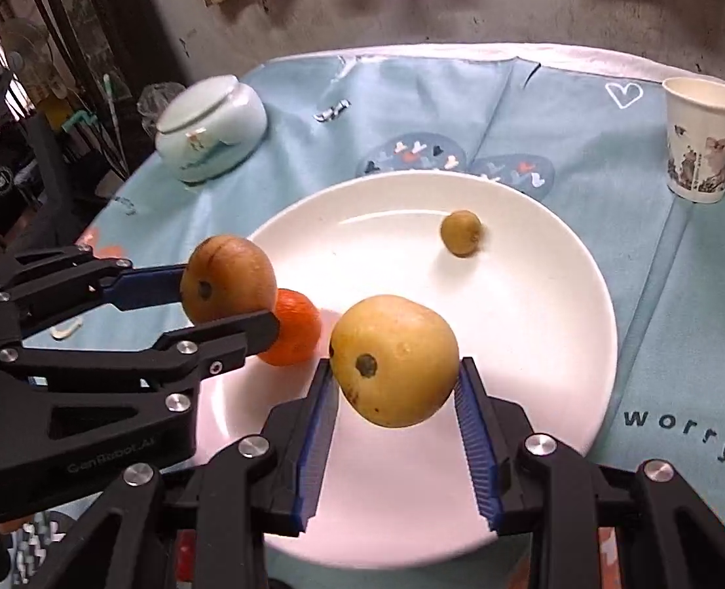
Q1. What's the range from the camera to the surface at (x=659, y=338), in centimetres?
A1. 18.3 centimetres

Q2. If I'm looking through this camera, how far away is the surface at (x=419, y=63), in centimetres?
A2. 43.7 centimetres

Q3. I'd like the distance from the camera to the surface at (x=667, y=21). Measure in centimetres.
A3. 52.2 centimetres

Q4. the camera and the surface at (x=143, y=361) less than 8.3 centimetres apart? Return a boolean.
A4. False

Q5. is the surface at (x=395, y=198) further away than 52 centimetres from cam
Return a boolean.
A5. False

